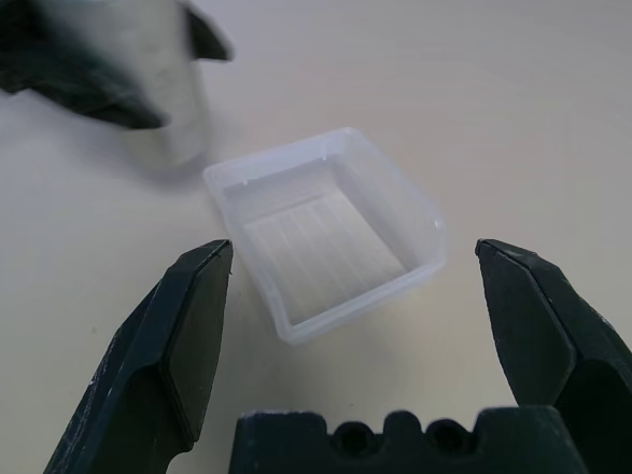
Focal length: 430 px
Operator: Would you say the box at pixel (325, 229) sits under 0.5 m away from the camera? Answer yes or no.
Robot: yes
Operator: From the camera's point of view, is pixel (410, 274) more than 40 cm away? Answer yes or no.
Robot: no
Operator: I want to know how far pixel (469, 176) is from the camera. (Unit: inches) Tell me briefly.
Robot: Pixel (469, 176) sits 13 in from the camera.
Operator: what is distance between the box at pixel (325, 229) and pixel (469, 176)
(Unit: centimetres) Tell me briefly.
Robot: Between the box at pixel (325, 229) and pixel (469, 176), the distance is 12 cm.
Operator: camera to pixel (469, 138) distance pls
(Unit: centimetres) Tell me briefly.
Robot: The distance from the camera to pixel (469, 138) is 35 cm.
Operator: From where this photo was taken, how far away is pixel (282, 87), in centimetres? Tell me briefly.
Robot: The distance from the camera to pixel (282, 87) is 39 cm.
